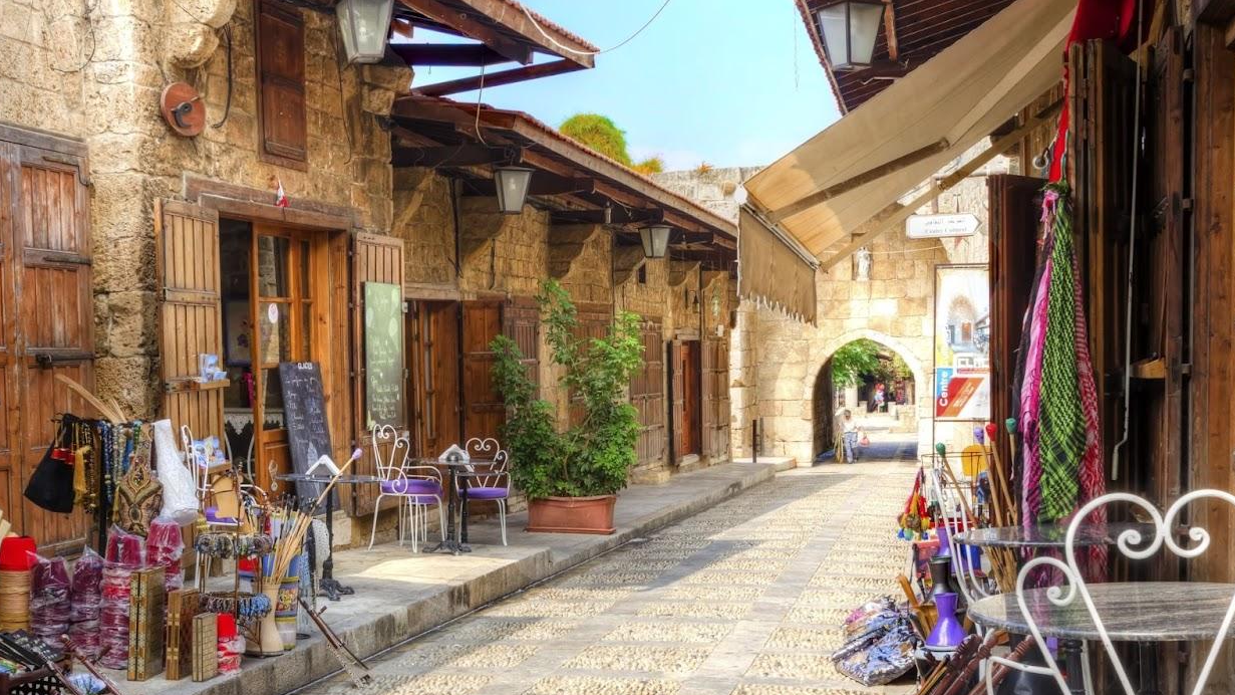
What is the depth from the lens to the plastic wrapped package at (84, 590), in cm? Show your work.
Opposite edges: (88, 547), (84, 622)
Real span parallel to the image plane ≈ 35.0 cm
Span in pixels = √((88 − 84)² + (622 − 547)²) = 75 px
Focal length ≈ 1390 px
Depth = focal length × real span ÷ span in pixels = 1390 × 35.0 ÷ 75 = 648.7 cm
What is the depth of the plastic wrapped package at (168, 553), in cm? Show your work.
Opposite edges: (169, 518), (169, 590)
Real span parallel to the image plane ≈ 33.7 cm
Span in pixels = 590 − 518 = 72 px
Depth = focal length × real span ÷ span in pixels = 1390 × 33.7 ÷ 72 = 650.6 cm
